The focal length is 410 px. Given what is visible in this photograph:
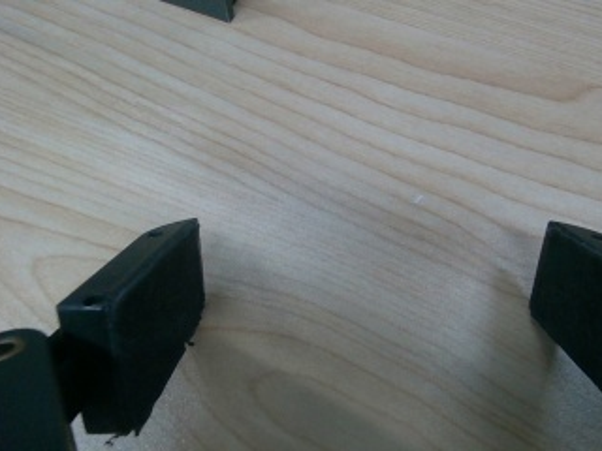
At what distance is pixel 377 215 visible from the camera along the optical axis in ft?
0.367

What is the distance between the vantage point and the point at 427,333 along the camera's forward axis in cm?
9.7

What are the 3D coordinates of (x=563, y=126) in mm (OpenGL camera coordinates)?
(82, 31, -122)

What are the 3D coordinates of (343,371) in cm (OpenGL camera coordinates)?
(1.0, -3.4, -9.4)

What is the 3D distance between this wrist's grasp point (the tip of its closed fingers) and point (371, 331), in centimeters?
2.4

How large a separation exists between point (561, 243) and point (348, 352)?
0.051 meters

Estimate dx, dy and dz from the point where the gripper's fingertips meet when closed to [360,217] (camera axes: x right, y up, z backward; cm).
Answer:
(0.0, 0.9, -0.1)

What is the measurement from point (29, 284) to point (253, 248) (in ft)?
0.190

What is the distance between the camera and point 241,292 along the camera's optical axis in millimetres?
105

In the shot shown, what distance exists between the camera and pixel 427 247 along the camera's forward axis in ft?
0.350

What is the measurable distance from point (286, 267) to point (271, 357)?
23mm

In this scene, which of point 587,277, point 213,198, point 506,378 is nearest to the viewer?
point 587,277

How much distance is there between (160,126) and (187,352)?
0.071 metres

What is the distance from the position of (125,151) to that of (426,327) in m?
0.101

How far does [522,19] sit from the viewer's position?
146 millimetres

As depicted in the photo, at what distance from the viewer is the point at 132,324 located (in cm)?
6.5

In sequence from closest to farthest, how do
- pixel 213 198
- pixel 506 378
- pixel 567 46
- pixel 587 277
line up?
1. pixel 587 277
2. pixel 506 378
3. pixel 213 198
4. pixel 567 46

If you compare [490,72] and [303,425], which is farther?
[490,72]

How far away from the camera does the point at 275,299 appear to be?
0.338 ft

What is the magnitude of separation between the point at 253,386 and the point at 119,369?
3.9cm

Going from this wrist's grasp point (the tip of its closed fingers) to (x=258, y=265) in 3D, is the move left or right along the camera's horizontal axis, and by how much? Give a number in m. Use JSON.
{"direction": "left", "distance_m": 0.027}

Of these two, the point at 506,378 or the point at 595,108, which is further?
the point at 595,108

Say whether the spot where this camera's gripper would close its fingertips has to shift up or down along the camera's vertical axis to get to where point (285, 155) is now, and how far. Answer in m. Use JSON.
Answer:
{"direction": "up", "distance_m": 0.028}

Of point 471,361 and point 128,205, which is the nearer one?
point 471,361

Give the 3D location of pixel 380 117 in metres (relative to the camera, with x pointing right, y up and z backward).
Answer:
(0.025, 0.034, -0.128)

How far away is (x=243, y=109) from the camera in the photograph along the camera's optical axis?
13.3 centimetres

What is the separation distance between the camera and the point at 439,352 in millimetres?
94
